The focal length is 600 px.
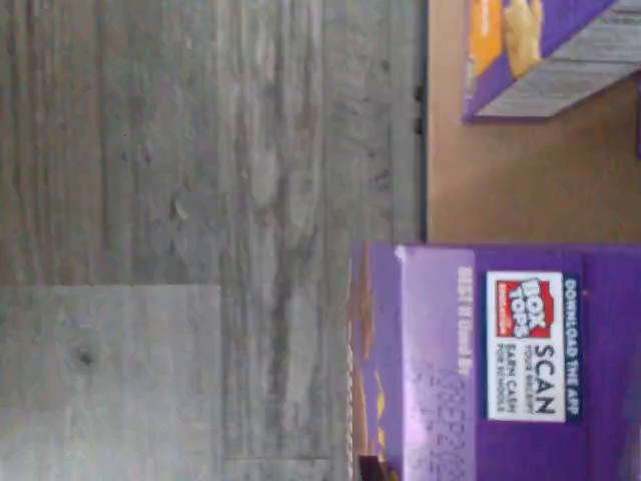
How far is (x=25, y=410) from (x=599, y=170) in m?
0.413

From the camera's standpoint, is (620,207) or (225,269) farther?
(225,269)

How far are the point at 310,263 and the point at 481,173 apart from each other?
0.445 feet

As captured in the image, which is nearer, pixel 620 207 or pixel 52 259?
pixel 620 207

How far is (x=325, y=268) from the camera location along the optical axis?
43.0 centimetres

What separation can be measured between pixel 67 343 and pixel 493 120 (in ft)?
1.056

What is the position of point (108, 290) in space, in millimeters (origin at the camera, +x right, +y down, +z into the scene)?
(-155, 27, 427)

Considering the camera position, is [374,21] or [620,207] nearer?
[620,207]

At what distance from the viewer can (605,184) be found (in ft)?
1.186

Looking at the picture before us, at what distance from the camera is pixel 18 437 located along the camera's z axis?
1.409 feet

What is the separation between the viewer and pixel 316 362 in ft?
1.417

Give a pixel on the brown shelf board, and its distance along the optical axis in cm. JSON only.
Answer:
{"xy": [501, 179], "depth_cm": 36.2}

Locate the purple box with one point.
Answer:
[501,361]

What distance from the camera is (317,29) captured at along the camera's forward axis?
1.393 ft

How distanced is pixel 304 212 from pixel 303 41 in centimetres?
11.9

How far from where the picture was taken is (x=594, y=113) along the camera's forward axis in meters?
0.359

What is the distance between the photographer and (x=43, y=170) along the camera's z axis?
424 mm

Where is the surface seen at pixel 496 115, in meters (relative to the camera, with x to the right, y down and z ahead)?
(0.093, -0.076, 0.339)

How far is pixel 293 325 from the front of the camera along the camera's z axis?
16.96 inches
